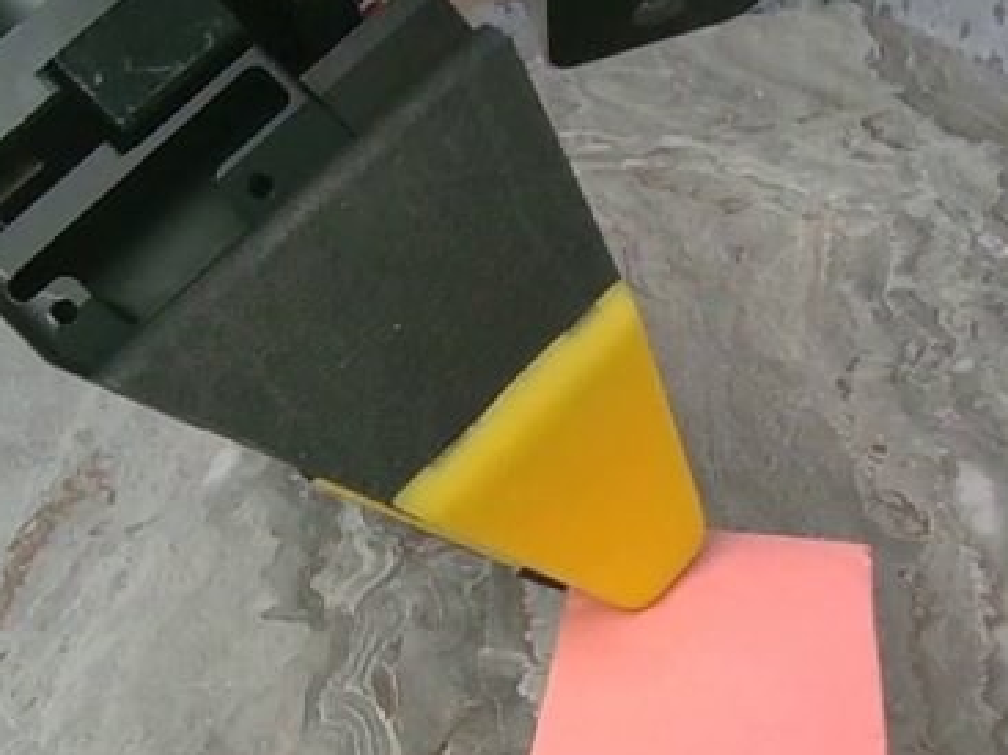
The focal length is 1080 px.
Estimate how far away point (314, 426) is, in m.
0.113
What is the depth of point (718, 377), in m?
0.360
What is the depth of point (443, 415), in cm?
11.6
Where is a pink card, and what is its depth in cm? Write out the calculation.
Position in the image: (731, 695)
Opposite edges: (546, 693), (879, 703)
Size in the image = sqrt((879 - 546)^2 + (703 - 693)^2) = 333 px
Physical size: about 4.0 cm
Distance from the camera = focal length * physical size / size in the image = 1080 * 4.0 / 333 = 13.0 cm
